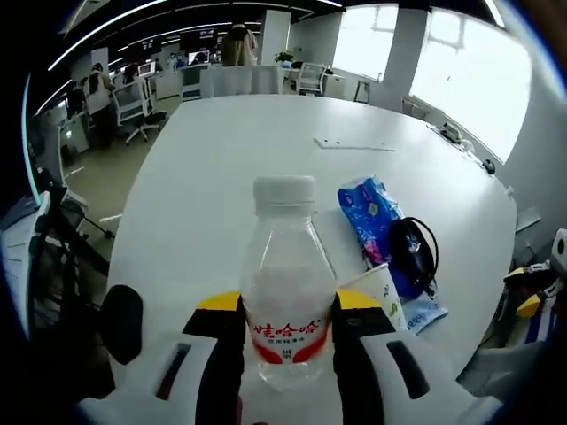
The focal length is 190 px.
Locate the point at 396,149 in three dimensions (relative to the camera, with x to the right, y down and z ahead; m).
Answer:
(0.365, -0.210, 0.538)

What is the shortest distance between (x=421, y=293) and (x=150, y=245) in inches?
15.37

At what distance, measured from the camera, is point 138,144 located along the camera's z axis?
180.2 centimetres

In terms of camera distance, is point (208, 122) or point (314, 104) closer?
point (208, 122)

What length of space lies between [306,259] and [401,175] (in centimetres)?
45.2

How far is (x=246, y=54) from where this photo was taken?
5.843 feet

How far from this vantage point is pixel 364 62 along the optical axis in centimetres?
257.9

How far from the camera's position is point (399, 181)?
1.292 ft

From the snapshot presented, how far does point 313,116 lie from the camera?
2.032ft

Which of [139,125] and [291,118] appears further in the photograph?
[139,125]

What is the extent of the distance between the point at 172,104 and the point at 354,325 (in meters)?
4.452

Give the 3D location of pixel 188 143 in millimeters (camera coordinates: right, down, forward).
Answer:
(-257, -171, 405)

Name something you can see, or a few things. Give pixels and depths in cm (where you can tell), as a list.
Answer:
- paper cup [383, 294]: 14.5 cm
- clear water bottle [286, 292]
- white table [213, 167]: 34.4 cm

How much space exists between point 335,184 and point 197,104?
721mm

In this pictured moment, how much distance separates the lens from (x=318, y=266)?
8.8cm

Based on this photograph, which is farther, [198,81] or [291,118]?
[198,81]

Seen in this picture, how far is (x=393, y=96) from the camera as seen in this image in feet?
4.211

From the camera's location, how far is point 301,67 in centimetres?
244.7
